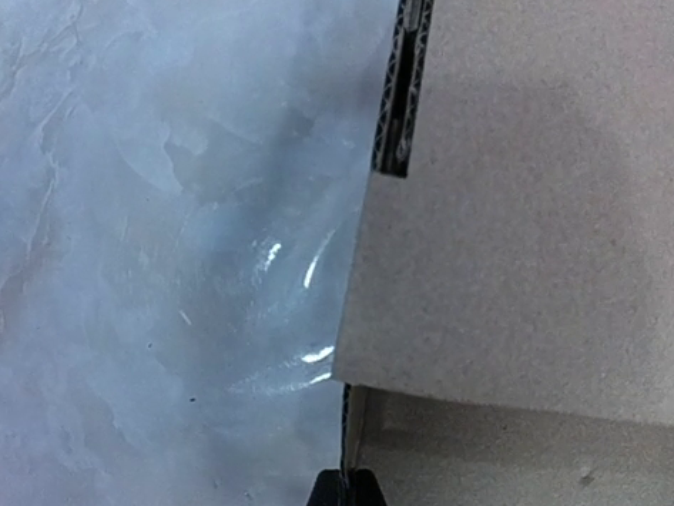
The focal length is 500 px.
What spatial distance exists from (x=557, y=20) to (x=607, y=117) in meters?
0.02

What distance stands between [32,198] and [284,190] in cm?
7.8

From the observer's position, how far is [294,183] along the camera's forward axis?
0.12m

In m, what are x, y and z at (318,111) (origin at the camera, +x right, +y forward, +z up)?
(-0.005, 0.123, 0.035)

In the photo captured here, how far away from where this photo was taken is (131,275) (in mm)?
128

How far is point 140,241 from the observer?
0.13 m

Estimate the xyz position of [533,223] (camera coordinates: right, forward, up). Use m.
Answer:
(0.028, 0.068, 0.004)

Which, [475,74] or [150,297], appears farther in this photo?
[150,297]

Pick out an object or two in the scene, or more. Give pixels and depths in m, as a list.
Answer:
- raised panel [566,181]: 0.068 m
- box wall [372,431]: 0.110 m

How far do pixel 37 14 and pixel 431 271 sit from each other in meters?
0.15

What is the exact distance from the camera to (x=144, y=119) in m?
0.13

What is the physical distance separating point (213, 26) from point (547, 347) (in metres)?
0.12

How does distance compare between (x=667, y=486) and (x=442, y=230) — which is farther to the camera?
(x=667, y=486)

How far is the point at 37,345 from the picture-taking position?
131 millimetres

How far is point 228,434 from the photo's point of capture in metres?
0.13

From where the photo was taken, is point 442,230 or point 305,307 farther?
point 305,307

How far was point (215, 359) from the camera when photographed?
12.6 cm

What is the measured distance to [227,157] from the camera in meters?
0.12
